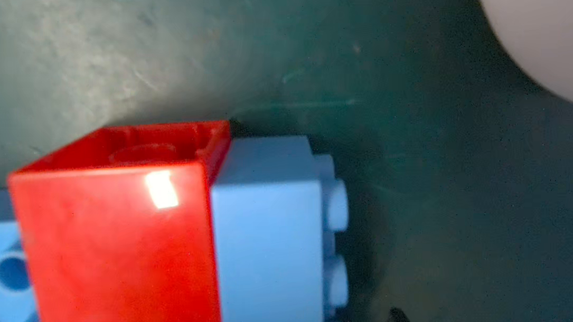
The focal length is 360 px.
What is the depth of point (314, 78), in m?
0.09
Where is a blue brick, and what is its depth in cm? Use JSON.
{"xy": [278, 197], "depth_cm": 5.9}
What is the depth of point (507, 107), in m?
0.10
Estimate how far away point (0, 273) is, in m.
0.07
